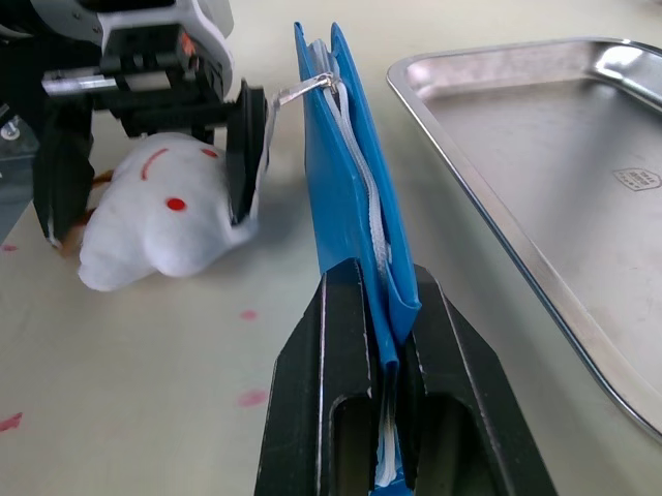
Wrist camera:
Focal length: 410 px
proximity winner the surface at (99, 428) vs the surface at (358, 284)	the surface at (358, 284)
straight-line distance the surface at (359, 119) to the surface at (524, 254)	9.4 cm
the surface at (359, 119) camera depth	11.7 cm
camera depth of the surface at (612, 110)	29.6 cm
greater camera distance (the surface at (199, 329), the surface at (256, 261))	the surface at (256, 261)
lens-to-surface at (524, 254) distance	16.4 cm
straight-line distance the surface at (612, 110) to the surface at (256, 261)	28.4 cm
